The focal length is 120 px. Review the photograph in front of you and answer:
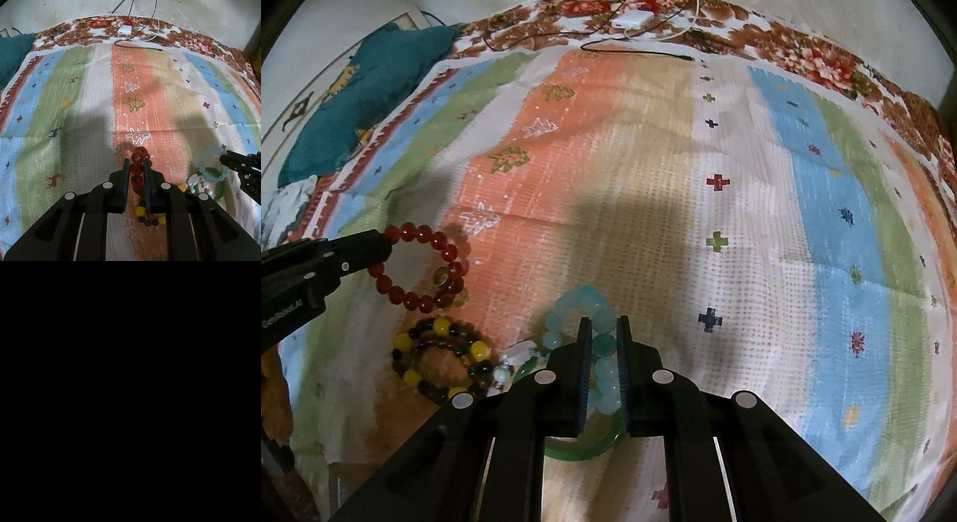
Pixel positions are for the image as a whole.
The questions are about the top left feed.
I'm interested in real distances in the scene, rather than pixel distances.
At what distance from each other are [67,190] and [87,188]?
3.2 centimetres

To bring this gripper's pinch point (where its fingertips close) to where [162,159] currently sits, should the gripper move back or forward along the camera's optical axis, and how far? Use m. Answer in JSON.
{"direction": "forward", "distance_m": 0.063}

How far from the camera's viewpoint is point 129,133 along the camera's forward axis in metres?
0.21

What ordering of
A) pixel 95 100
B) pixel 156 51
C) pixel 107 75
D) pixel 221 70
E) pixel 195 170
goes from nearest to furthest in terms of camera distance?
pixel 195 170 < pixel 95 100 < pixel 107 75 < pixel 156 51 < pixel 221 70

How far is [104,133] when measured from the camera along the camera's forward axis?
20.5 centimetres

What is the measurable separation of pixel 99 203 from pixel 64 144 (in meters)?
0.15

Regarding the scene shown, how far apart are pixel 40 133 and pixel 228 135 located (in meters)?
0.41

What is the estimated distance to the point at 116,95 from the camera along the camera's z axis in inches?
10.01

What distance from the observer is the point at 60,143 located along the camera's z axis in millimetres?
179

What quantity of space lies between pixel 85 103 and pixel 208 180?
0.28 meters

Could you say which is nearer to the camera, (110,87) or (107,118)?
(107,118)

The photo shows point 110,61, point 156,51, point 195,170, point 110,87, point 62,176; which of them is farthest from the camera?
point 156,51

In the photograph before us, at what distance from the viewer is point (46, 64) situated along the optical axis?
0.31 metres

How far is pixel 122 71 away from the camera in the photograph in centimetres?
30.2

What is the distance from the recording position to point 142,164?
12.3 cm

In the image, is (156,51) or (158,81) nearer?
(158,81)

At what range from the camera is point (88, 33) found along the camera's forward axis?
448mm

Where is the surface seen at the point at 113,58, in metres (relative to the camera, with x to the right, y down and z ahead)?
(-0.056, -0.225, 0.335)

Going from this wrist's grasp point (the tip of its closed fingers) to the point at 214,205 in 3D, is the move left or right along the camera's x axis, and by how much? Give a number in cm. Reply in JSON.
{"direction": "right", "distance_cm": 4.4}

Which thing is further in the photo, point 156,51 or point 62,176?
point 156,51

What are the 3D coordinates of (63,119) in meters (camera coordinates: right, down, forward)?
(-0.126, -0.021, 0.206)

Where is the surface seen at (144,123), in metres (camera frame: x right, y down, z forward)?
(0.024, -0.013, 0.225)

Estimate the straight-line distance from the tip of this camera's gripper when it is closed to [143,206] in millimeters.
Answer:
70

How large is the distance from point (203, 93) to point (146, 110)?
0.20 meters

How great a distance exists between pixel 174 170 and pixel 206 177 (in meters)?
0.07

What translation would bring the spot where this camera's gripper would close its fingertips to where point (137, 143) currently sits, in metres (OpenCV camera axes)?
(0.006, -0.016, 0.074)

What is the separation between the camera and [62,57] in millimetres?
337
